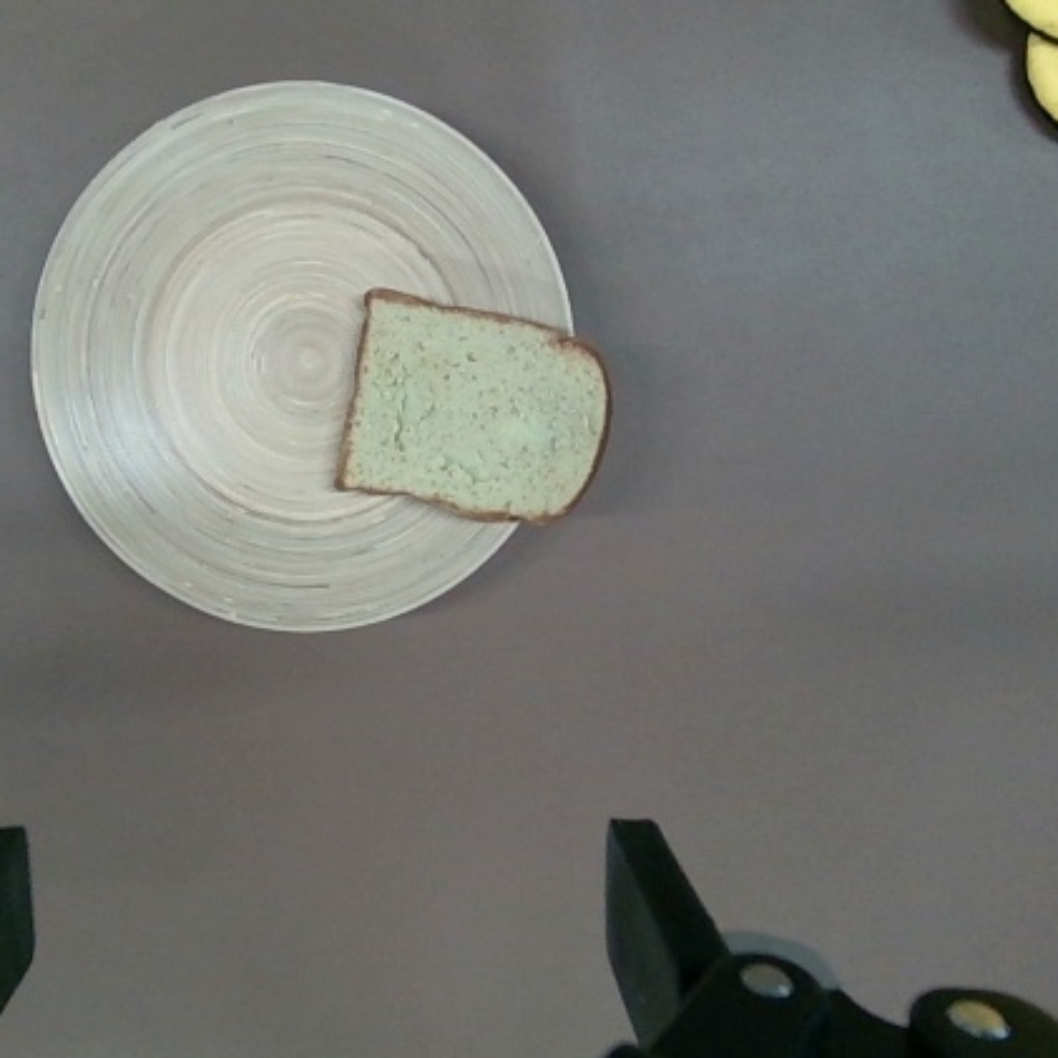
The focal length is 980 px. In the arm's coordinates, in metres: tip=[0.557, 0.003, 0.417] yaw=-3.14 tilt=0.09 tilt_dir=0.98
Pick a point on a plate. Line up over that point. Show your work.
Plate: at (212, 267)
Where the gripper would land: (400, 474)
Error right in the image: about -0.106 m
Error up in the image: about 0.116 m
Image right, in the arm's axes = (cos(yaw), sin(yaw)) = (cos(-3.14), sin(-3.14)) = (-1.000, -0.002)
Image up, in the arm's axes = (-sin(yaw), cos(yaw)) = (0.002, -1.000)
Move = error right * image right + error up * image up = -0.106 * (-1.000, -0.002) + 0.116 * (0.002, -1.000) = (0.106, -0.116) m
Goal = tip + move = (0.557, 0.003) + (0.106, -0.116) = (0.663, -0.113) m
Distance to move = sqrt(0.106^2 + (-0.116)^2) = 0.157 m
Lined up before moving (within 0.02 m)? 0.157 >= 0.02, so no
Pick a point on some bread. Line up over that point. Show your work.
Bread: at (481, 410)
Where the gripper would land: (400, 474)
Error right in the image: about 0.044 m
Error up in the image: about 0.036 m
Image right, in the arm's axes = (cos(yaw), sin(yaw)) = (cos(-3.14), sin(-3.14)) = (-1.000, -0.002)
Image up, in the arm's axes = (-sin(yaw), cos(yaw)) = (0.002, -1.000)
Move = error right * image right + error up * image up = 0.044 * (-1.000, -0.002) + 0.036 * (0.002, -1.000) = (-0.044, -0.036) m
Goal = tip + move = (0.557, 0.003) + (-0.044, -0.036) = (0.513, -0.033) m
Distance to move = sqrt((-0.044)^2 + (-0.036)^2) = 0.057 m
Lined up before moving (within 0.02 m)? 0.057 >= 0.02, so no
